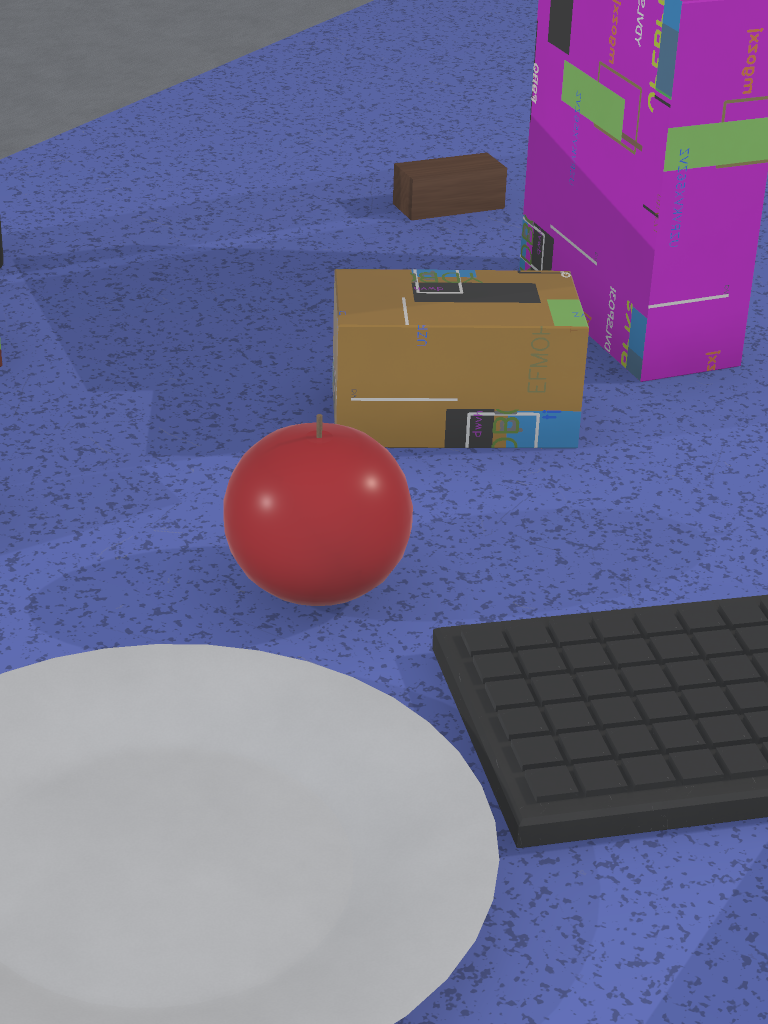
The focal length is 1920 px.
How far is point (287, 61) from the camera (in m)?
1.51
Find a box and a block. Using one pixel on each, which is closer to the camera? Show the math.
Box: at (459, 357), depth ≈ 94.2 cm
Block: at (449, 186), depth ≈ 122.8 cm
Depths: 94.2 < 122.8
Answer: box
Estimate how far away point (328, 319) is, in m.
1.10
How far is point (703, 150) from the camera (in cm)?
98.0
